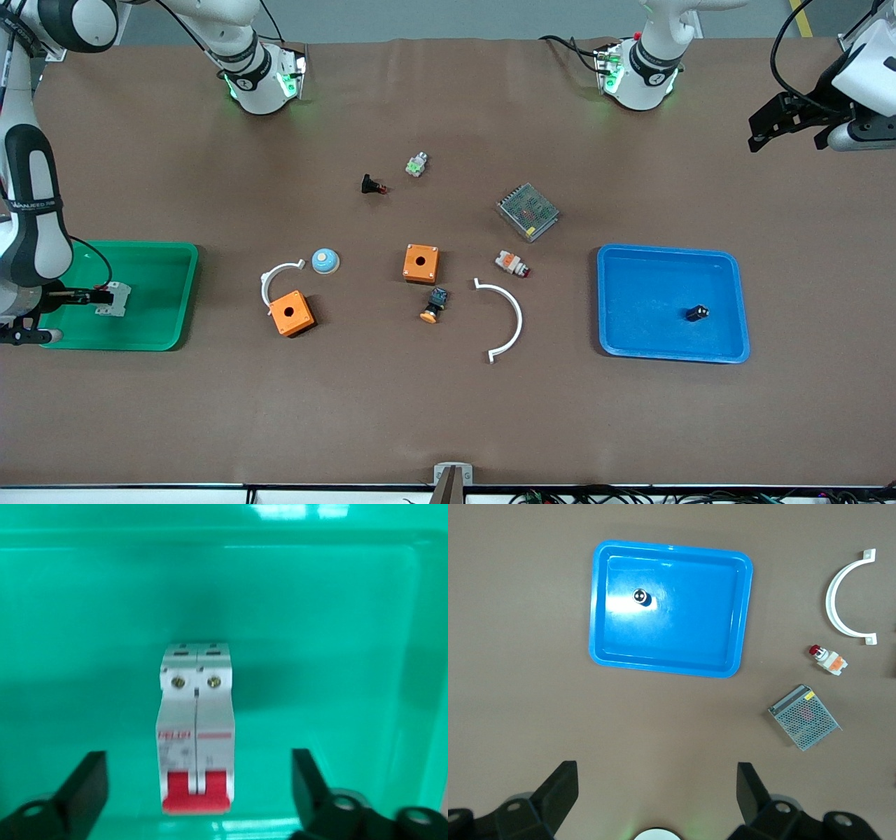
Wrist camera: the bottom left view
Q: Check whether the green tray at 203,513 sits less than 7.8 inches away from the jaw tips. Return a boolean.
A: True
Q: Looking through the wrist camera, do I go up or down to face the circuit breaker at 194,731 head-on? Reply in plain English.
A: To point right at the circuit breaker at 194,731, the image-frame shift for the gripper is up.
